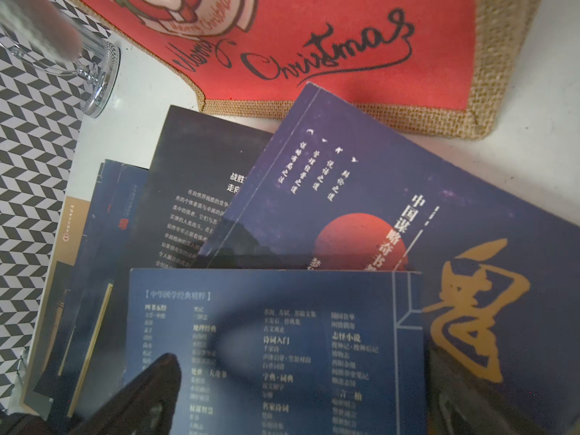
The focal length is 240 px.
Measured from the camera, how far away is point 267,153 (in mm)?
125

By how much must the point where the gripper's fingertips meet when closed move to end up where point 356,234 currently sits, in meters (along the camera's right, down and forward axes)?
(0.033, -0.046, 0.012)

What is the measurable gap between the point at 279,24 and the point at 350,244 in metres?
0.101

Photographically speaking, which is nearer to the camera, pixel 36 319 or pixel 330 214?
pixel 330 214

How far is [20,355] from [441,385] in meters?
0.824

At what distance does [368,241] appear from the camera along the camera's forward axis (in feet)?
0.340

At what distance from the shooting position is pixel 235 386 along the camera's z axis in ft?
0.309

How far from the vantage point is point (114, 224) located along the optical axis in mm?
180

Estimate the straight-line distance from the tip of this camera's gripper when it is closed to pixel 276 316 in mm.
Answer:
16

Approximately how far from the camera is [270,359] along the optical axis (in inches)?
3.68

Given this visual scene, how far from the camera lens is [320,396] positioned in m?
0.089

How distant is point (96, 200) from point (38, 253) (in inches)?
21.58

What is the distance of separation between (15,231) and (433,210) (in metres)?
0.790

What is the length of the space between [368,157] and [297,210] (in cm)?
3.8

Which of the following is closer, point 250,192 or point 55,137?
point 250,192

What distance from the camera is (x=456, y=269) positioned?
0.090 meters

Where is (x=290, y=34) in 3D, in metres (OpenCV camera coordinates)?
(0.000, -0.082, 0.119)

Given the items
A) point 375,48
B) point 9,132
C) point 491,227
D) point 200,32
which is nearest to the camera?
point 491,227

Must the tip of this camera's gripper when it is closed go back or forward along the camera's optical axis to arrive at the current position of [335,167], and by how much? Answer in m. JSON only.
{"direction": "forward", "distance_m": 0.020}

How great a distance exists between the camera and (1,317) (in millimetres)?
495

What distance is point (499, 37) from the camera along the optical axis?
8.9 centimetres

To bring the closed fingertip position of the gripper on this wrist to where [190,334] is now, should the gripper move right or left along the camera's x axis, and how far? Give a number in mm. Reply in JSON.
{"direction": "left", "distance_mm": 38}

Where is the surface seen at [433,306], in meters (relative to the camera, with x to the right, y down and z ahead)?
(0.052, 0.030, 0.091)

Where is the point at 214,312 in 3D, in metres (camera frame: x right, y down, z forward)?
(-0.032, 0.037, 0.100)

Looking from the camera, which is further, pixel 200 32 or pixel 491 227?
pixel 200 32

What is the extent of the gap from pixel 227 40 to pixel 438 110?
0.119 meters

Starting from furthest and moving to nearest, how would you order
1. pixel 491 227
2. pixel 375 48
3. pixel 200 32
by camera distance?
pixel 200 32
pixel 375 48
pixel 491 227
